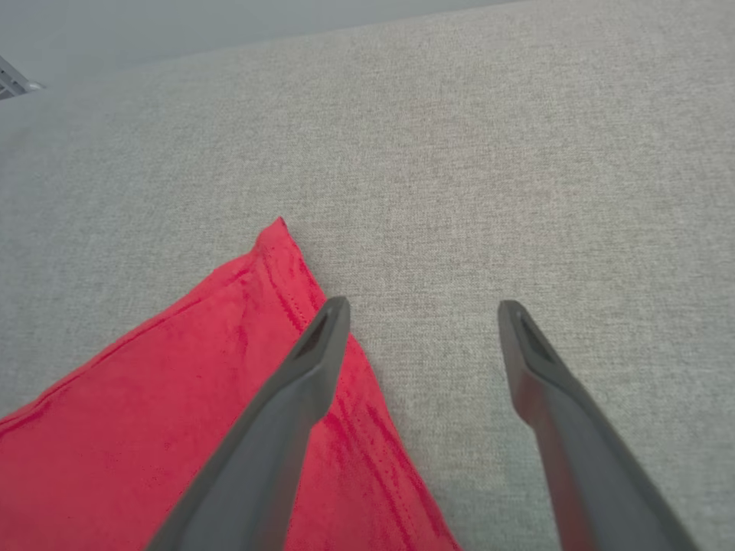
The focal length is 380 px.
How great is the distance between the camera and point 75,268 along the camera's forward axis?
22.4 cm

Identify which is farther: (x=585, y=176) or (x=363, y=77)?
(x=363, y=77)

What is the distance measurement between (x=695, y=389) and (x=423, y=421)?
9.9 cm

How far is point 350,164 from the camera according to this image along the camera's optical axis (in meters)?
0.207

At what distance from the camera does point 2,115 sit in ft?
1.163

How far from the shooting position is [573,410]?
0.223 ft

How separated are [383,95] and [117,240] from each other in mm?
176

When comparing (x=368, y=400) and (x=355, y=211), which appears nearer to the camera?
(x=368, y=400)

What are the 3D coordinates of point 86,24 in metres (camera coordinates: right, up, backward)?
(-0.403, 0.361, -0.559)

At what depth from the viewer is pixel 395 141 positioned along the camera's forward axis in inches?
8.18

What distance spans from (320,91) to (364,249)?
13.1 cm

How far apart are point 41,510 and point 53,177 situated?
0.214 meters

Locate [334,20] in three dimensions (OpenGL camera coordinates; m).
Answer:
(-0.042, 0.331, -0.487)

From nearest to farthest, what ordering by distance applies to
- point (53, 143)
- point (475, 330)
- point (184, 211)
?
point (475, 330), point (184, 211), point (53, 143)

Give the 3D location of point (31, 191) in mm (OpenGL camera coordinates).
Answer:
(-229, 57, -272)

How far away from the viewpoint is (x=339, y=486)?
135mm

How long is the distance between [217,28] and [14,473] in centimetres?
56.2

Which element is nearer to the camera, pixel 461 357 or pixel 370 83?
pixel 461 357

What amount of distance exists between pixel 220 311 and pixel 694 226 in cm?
21.2

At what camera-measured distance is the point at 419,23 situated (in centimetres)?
27.7

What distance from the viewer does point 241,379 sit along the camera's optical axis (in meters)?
0.161

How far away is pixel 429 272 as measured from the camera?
16.6cm

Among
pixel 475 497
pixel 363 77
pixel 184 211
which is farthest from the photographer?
pixel 363 77
